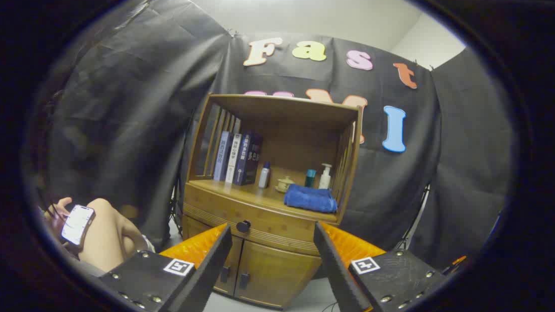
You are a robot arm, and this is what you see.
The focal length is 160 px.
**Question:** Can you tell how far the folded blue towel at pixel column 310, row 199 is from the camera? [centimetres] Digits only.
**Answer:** 50.1

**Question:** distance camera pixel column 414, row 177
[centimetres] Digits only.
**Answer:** 71.8

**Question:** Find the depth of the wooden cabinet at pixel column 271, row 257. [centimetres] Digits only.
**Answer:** 44.6

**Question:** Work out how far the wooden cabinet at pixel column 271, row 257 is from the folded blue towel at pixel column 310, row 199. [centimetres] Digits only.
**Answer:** 26.8

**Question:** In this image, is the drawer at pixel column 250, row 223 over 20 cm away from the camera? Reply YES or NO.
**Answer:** YES

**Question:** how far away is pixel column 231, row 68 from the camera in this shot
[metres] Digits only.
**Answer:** 0.978

